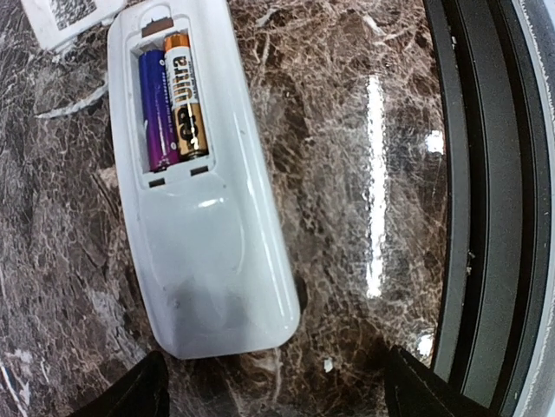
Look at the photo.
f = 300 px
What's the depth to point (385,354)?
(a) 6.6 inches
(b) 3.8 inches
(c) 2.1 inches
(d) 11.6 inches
b

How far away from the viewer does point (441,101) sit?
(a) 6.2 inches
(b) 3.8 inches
b

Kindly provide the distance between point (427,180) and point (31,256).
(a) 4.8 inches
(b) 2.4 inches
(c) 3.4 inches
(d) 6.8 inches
d

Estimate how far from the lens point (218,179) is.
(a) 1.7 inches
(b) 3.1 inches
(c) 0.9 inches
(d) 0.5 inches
b

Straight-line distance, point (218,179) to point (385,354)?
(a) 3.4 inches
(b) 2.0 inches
a

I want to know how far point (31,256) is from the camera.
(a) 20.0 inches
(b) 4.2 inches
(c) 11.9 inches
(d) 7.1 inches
b

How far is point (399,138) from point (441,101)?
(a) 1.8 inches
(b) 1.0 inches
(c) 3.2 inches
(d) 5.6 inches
b

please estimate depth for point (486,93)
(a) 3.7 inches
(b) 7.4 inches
a

